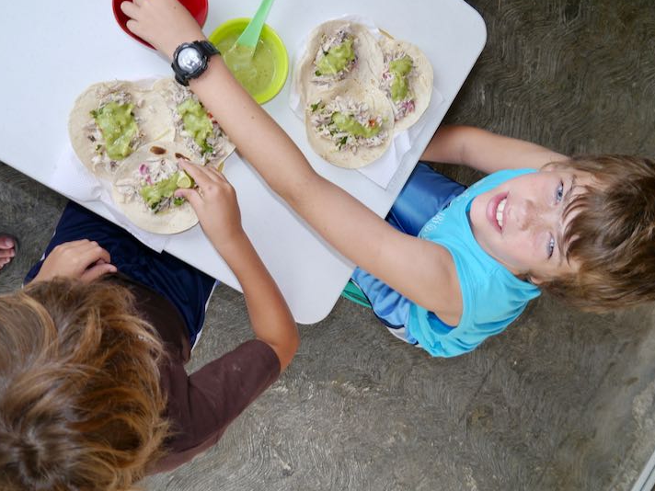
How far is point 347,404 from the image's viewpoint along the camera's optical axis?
2.01 meters

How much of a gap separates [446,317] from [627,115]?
1.52 m

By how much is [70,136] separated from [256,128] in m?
0.38

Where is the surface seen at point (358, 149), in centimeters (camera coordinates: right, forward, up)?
(7, 118, 22)

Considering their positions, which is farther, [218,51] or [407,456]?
[407,456]

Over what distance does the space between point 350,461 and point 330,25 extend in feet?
5.25

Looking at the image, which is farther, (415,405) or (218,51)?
(415,405)

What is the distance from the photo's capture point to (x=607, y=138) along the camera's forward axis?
2.13 m

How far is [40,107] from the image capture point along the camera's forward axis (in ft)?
3.43

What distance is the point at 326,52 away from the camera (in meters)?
1.15

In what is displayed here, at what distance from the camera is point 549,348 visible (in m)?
2.17

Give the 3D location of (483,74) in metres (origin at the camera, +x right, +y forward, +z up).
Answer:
(0.61, 2.00, 0.67)

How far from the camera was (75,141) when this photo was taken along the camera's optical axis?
105cm

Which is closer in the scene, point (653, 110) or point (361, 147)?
point (361, 147)

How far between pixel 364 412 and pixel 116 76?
1.51 meters

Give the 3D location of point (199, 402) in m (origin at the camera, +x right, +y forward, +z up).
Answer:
(-0.26, 1.04, -0.32)

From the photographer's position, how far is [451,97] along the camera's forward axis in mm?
1247

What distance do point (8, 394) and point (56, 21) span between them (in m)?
0.72

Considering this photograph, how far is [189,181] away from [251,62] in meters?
0.30

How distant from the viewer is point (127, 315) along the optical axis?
0.92m

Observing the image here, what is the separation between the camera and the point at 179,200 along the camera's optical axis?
3.60ft
